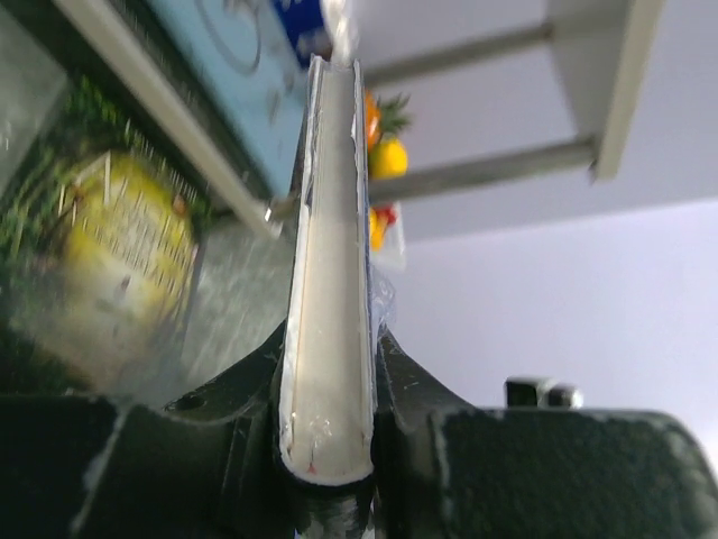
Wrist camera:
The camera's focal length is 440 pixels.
Which one is closer up, point (341, 217) or point (92, 170)?
A: point (92, 170) B: point (341, 217)
B
Point (204, 337) is how far from the camera?
A: 302 centimeters B: 39 centimeters C: 152 centimeters D: 77 centimeters
B
Along the viewing direction, how far away is point (543, 301)?
A: 92 centimeters B: 35 centimeters C: 57 centimeters
A
Measure the straight-line distance from point (540, 171) to point (341, 217).
A: 28 centimeters B: 15 centimeters C: 106 centimeters D: 55 centimeters
A
How far back from the lens is point (540, 171)?
A: 49 centimeters B: 34 centimeters
B
Taking 57 centimeters as the threshold, is point (646, 291) beyond it from the camera?
A: No B: Yes
B
Distance of point (468, 366) from the lens?
A: 91 centimeters B: 25 centimeters C: 47 centimeters
A
